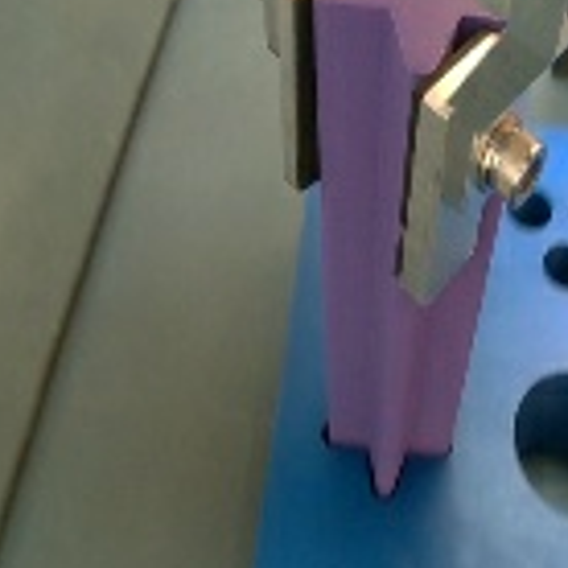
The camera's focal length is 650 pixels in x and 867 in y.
Which lies at a shorter distance from the camera: the point at (500, 80) or the point at (335, 512)?
the point at (500, 80)
Distance, the point at (454, 405) to the point at (500, 80)? Give it in inches.
4.0 in
depth from camera for the point at (537, 302)
Give it in inches.
9.4 in
camera-to-point at (216, 479) minus camera-to-point at (528, 55)? Give it in inches.
7.0 in
Now determine: the point at (30, 549) or the point at (454, 405), which is farther from the camera?
the point at (30, 549)
What is the direct line distance between the point at (216, 479) and the point at (30, 549)? Give it in inches.
3.2 in
